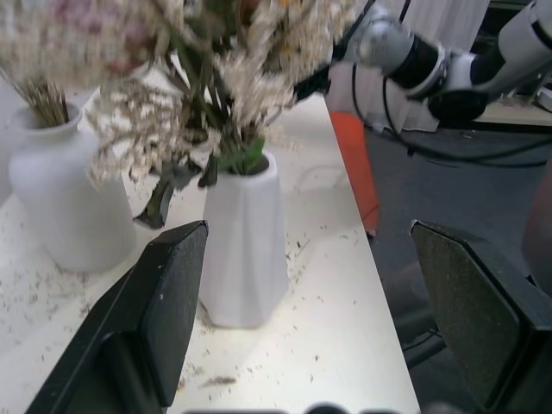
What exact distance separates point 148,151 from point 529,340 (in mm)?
143

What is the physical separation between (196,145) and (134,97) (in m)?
0.033

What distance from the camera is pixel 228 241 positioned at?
0.216 meters

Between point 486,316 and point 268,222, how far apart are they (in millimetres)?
156

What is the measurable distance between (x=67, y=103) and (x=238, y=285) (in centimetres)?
18.5

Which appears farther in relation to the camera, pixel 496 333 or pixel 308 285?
pixel 308 285

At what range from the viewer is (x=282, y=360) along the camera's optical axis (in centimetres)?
26.1

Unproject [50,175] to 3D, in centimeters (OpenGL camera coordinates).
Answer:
(-15.9, 2.3, -23.6)

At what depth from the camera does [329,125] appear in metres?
0.548

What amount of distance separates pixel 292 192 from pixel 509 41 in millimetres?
264

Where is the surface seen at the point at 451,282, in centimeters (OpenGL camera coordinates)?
(4.3, -1.8, -8.2)

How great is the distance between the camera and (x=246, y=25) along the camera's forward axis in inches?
5.07

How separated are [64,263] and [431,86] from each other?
1.345ft

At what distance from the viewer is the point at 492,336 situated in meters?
0.067

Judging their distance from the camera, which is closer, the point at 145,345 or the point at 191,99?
the point at 145,345

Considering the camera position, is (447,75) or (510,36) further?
(447,75)

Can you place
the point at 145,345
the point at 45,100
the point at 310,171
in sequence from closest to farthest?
the point at 145,345 → the point at 45,100 → the point at 310,171

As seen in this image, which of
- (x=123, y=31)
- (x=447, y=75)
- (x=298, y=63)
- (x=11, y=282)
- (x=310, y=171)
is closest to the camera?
(x=123, y=31)

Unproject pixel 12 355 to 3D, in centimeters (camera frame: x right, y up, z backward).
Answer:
(-19.6, -11.0, -24.8)

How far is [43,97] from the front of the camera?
0.750ft

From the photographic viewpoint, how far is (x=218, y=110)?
0.514 ft

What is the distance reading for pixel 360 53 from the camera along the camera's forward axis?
0.344m

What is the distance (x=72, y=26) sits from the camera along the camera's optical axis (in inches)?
4.65
